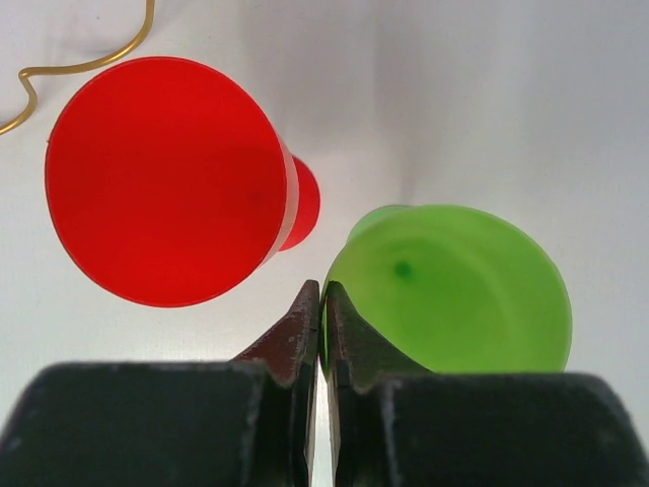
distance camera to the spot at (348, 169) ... 11 in
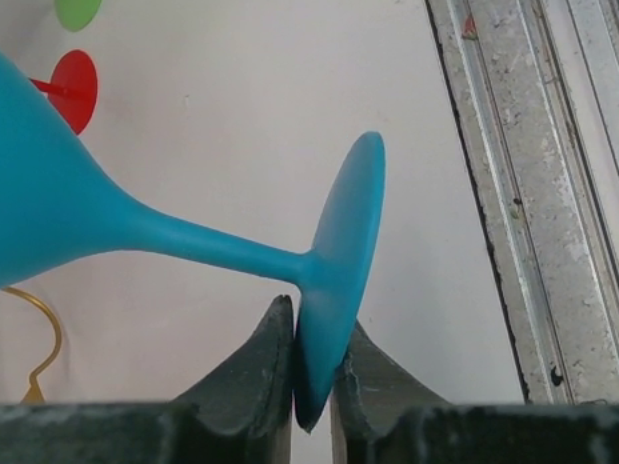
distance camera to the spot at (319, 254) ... 5 in
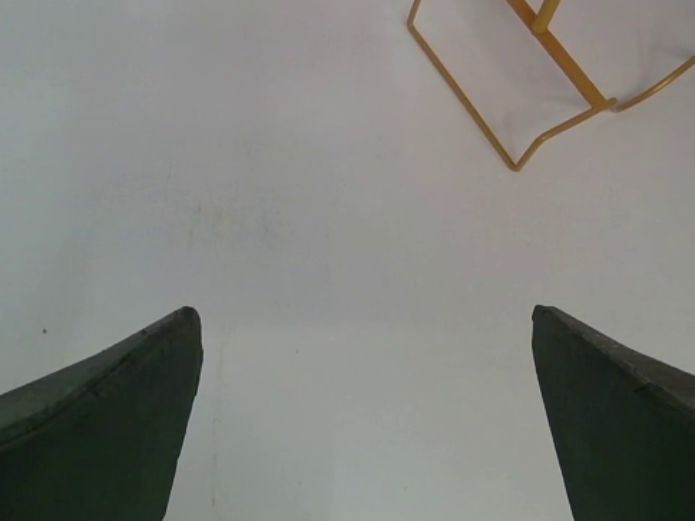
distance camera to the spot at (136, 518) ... 4 in
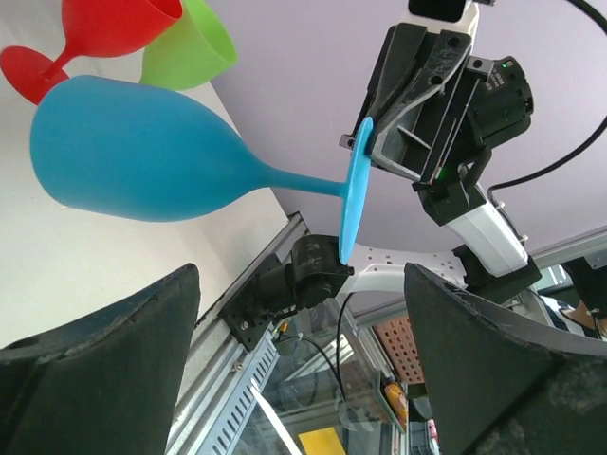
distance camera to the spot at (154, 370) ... 4 in
